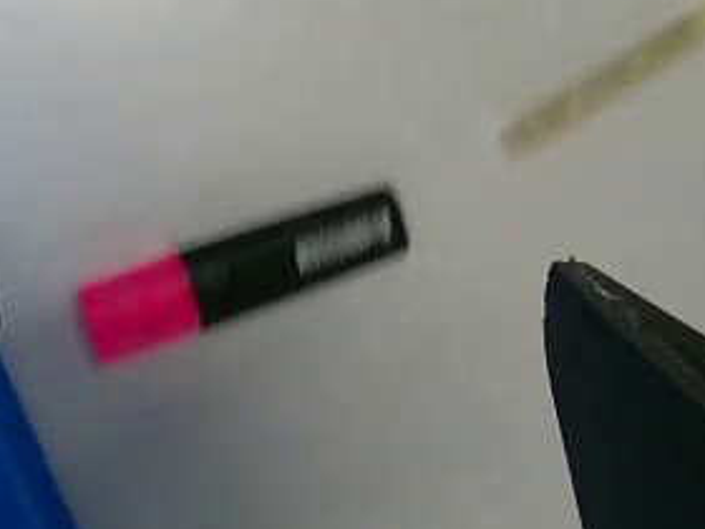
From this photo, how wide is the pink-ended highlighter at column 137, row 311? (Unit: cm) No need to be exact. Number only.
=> 2
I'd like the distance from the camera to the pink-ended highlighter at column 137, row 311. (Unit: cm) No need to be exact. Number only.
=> 30
